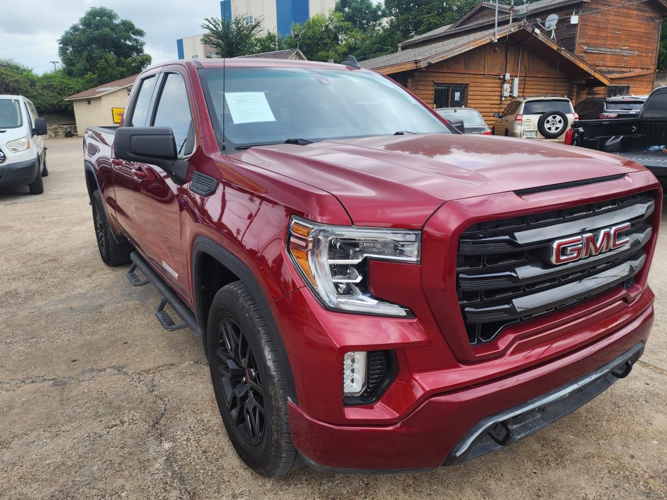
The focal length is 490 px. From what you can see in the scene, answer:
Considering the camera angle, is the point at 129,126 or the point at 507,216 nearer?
the point at 507,216

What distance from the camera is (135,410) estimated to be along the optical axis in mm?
2690

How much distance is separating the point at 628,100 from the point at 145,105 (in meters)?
15.1

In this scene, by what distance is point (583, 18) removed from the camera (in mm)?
25268

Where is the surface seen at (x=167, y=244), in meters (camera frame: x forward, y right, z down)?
(2.85, -0.96, -0.03)

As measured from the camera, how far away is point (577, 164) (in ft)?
6.42

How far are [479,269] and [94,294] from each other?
395cm

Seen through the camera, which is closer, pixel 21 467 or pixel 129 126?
pixel 21 467

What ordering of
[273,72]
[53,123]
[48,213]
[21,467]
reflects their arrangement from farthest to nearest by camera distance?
[53,123] > [48,213] > [273,72] > [21,467]

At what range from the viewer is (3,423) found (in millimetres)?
2616

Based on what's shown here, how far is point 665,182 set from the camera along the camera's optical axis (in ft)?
20.2

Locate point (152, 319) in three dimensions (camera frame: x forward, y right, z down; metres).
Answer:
(3.94, -1.46, 0.56)

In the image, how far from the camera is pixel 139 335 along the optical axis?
12.0 ft

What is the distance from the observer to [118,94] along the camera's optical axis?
35244 mm

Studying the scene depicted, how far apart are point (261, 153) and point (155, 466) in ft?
4.93

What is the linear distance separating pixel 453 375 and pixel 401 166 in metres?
0.79

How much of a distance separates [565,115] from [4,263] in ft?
44.6

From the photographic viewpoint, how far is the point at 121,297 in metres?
4.42

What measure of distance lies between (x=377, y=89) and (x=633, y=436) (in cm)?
246

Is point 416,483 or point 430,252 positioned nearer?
point 430,252

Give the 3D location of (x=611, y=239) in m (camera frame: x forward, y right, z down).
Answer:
(1.85, 1.03, -0.04)

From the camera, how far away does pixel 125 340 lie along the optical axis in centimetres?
358

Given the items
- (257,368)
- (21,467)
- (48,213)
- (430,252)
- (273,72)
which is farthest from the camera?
(48,213)
